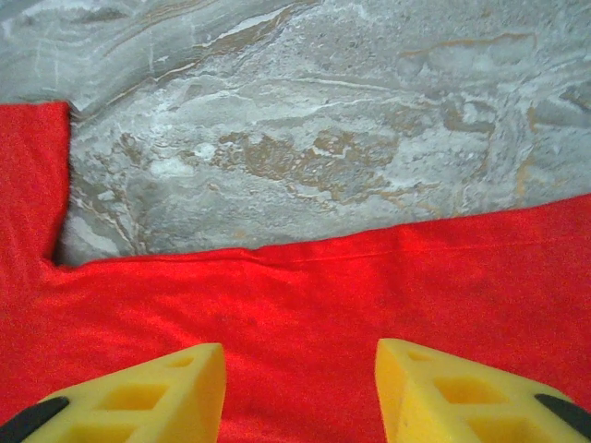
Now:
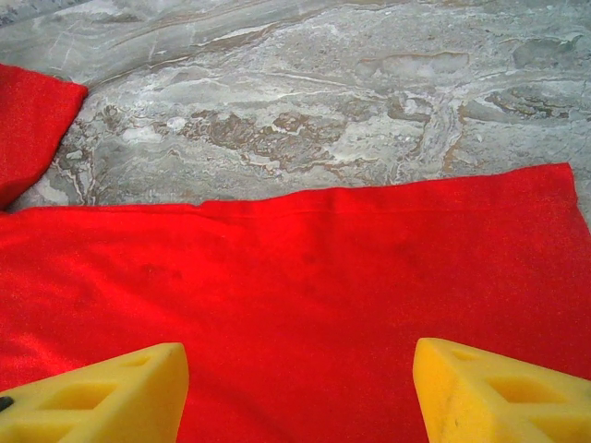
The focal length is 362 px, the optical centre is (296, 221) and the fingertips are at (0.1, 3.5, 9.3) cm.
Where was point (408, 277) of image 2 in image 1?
[488, 317]
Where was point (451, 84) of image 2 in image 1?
[516, 79]
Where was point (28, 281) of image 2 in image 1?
[107, 334]
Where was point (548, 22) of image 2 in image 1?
out of view
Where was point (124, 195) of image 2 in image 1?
[172, 238]
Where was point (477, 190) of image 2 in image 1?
[558, 218]
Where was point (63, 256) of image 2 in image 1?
[133, 309]
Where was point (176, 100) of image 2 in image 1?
[197, 121]
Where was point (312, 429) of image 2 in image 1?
out of view
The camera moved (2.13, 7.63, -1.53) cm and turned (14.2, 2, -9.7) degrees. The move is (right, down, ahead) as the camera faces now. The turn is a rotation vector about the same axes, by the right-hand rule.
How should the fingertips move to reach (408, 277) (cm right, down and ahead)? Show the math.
Match in image 1: (488, 317)
Lens distortion: small
With the camera's turn undone = (488, 317) rotated by (-14.2, -2, 9.7) degrees = (465, 454)
Parallax in y = 454 - 277 = 177 px
Pixels from centre = 454 - 221 = 233 px
Depth = (focal length * move down - pixels from centre * move ahead) / parallax = (362 * 7.63 - 233 * (-1.53)) / 177 = (2762.06 - (-356.49)) / 177 = 3118.55 / 177 = 17.6 cm
Right of the camera = (x - centre x) * depth / focal length = (408 - 296) * 17.6 / 362 = 5.4 cm
Down from the camera = (y - centre y) * depth / focal length = (277 - 221) * 17.6 / 362 = 2.7 cm
From the fingertips = (right, down, depth) - fingertips = (5.4, 2.7, 17.6) - (0.1, 3.5, 9.3) = (5.3, -0.8, 8.3) cm
Between the fingers? no
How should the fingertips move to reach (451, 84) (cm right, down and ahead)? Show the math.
Match in image 1: (516, 79)
Lens distortion: small
With the camera's turn undone = (516, 79) rotated by (-14.2, -2, 9.7) degrees = (501, 211)
Parallax in y = 211 - 84 = 127 px
Pixels from centre = 211 - 221 = -10 px
Depth = (focal length * move down - pixels from centre * move ahead) / parallax = (362 * 7.63 - (-10) * (-1.53)) / 127 = (2762.06 - 15.3) / 127 = 2746.76 / 127 = 21.6 cm
Right of the camera = (x - centre x) * depth / focal length = (451 - 296) * 21.6 / 362 = 9.2 cm
Down from the camera = (y - centre y) * depth / focal length = (84 - 221) * 21.6 / 362 = -8.2 cm
From the fingertips = (right, down, depth) - fingertips = (9.2, -8.2, 21.6) - (0.1, 3.5, 9.3) = (9.1, -11.7, 12.3) cm
Between the fingers? no
